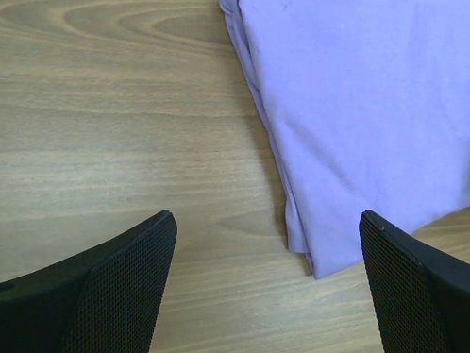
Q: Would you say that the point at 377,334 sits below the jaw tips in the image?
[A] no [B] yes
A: [B] yes
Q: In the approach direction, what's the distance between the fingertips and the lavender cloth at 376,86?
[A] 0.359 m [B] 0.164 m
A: [B] 0.164 m
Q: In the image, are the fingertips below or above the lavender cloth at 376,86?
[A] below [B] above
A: [A] below
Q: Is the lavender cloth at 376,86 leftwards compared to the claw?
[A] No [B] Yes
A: [A] No
